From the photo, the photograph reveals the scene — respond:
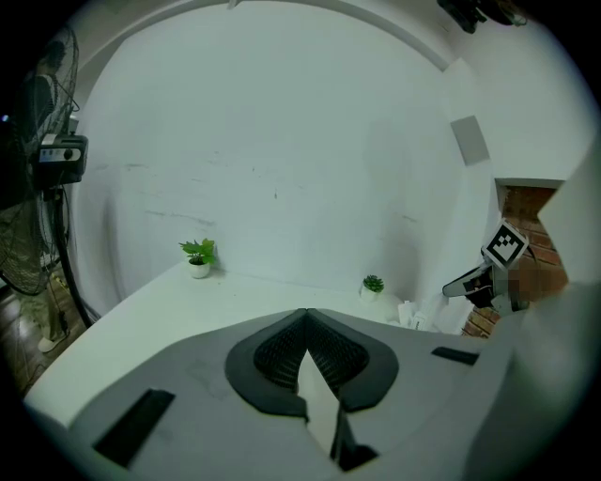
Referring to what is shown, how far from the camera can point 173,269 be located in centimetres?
30.7

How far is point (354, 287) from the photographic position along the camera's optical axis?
45.9 cm

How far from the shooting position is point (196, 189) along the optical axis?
0.328 m

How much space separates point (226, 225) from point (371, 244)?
17.39 inches

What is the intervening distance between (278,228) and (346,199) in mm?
211

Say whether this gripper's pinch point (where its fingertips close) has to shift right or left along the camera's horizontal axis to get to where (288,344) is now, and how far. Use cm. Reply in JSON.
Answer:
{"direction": "left", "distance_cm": 1.7}

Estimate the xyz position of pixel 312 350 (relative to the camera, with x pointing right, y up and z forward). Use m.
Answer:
(0.007, -0.085, 0.094)

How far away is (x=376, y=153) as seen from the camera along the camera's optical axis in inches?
14.59

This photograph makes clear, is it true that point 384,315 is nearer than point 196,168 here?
No

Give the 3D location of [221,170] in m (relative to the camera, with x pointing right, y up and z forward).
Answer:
(-0.220, 0.192, 0.328)

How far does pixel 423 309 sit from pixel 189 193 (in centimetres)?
109.3

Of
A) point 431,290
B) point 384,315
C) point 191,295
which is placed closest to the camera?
point 191,295

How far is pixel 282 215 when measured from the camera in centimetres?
37.9

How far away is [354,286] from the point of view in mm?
458

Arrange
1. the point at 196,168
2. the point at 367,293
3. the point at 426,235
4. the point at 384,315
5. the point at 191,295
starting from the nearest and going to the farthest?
the point at 191,295, the point at 196,168, the point at 384,315, the point at 367,293, the point at 426,235

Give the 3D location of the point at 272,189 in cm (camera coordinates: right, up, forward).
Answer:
(-8.0, 13.9, 36.0)

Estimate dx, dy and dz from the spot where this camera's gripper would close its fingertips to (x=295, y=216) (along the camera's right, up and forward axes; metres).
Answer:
(-0.029, 0.122, 0.274)

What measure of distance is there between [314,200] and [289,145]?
0.167 metres

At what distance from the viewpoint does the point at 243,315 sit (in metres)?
0.255

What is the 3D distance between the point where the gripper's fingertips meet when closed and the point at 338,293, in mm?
362

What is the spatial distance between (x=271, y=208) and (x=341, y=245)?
23.0 centimetres

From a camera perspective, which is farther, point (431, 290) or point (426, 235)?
point (431, 290)

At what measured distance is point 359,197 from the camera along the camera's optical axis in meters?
0.395

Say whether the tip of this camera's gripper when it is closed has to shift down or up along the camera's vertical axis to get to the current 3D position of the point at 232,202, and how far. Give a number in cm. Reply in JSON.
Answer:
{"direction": "up", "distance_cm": 15.9}

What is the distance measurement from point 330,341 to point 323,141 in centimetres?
43.8

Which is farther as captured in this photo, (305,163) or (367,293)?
(367,293)

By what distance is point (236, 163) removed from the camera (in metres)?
0.330
